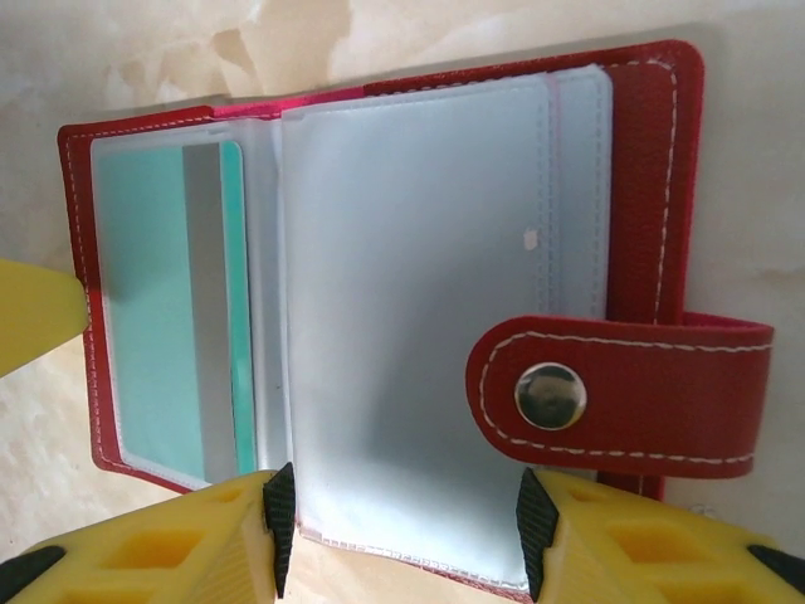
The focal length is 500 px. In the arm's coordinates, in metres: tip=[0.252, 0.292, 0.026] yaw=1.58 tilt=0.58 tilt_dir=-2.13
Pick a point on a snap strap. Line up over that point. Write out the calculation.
Snap strap: at (628, 390)
Where the gripper would land: (425, 475)
Error right in the image ~ 0.037 m
Error up in the image ~ 0.026 m
Image right, in the arm's axes = (cos(yaw), sin(yaw)) = (cos(1.58), sin(1.58)) = (-0.009, 1.000)
Image up, in the arm's axes = (-sin(yaw), cos(yaw)) = (-1.000, -0.009)
Move = error right * image right + error up * image up = 0.037 * (-0.009, 1.000) + 0.026 * (-1.000, -0.009) = (-0.026, 0.037) m
New position = tip + move = (0.252, 0.292) + (-0.026, 0.037) = (0.226, 0.329) m
Length of the move = sqrt((-0.026)**2 + 0.037**2) = 0.045 m
Lined up before moving (within 0.02 m)? 0.045 >= 0.02, so no
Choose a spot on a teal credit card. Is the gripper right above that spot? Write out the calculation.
Teal credit card: at (152, 315)
Where the gripper would land: (425, 475)
Error right in the image ~ -0.079 m
Error up in the image ~ 0.028 m
Image right, in the arm's axes = (cos(yaw), sin(yaw)) = (cos(1.58), sin(1.58)) = (-0.009, 1.000)
Image up, in the arm's axes = (-sin(yaw), cos(yaw)) = (-1.000, -0.009)
Move = error right * image right + error up * image up = -0.079 * (-0.009, 1.000) + 0.028 * (-1.000, -0.009) = (-0.027, -0.079) m
New position = tip + move = (0.252, 0.292) + (-0.027, -0.079) = (0.225, 0.213) m
Length of the move = sqrt((-0.027)**2 + (-0.079)**2) = 0.083 m
Lined up (within 0.02 m)? 0.083 >= 0.02, so no
